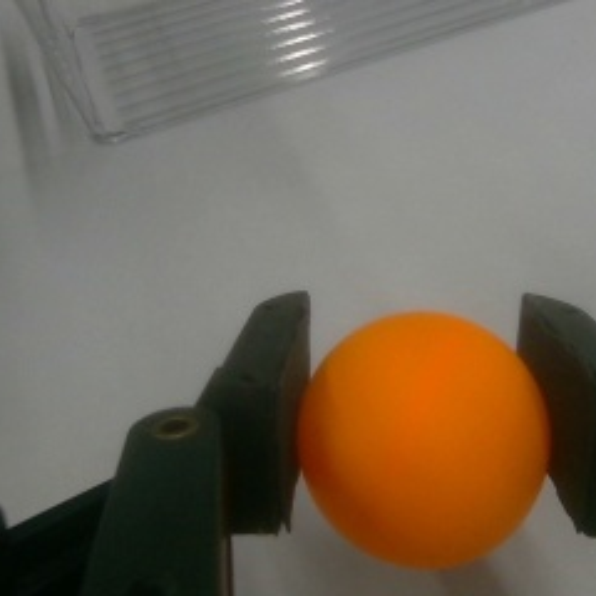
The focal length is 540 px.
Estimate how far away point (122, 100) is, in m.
0.214
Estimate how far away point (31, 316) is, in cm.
16.1
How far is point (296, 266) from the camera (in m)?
0.167
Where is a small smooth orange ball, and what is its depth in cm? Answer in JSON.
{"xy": [425, 438], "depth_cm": 6.2}
